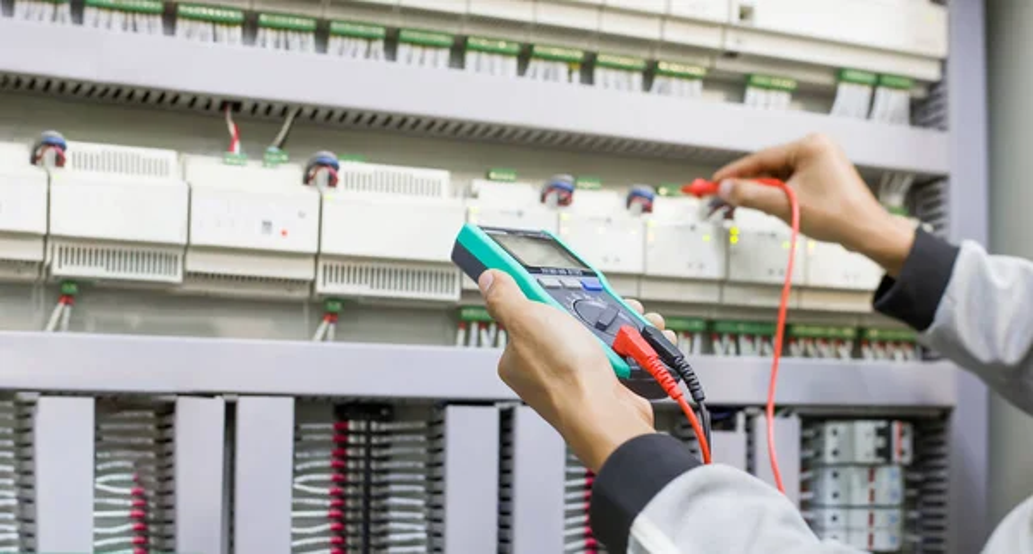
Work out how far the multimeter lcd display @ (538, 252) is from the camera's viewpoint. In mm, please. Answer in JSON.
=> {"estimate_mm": 1195}
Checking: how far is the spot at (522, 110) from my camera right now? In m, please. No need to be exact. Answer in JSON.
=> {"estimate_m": 1.42}
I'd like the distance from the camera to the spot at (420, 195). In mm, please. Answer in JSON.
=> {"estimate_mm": 1410}
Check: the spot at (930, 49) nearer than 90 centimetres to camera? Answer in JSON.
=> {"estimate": false}
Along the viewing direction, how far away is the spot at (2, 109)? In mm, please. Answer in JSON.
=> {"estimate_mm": 1375}
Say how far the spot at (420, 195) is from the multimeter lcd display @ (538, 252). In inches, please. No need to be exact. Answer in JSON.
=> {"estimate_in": 10}
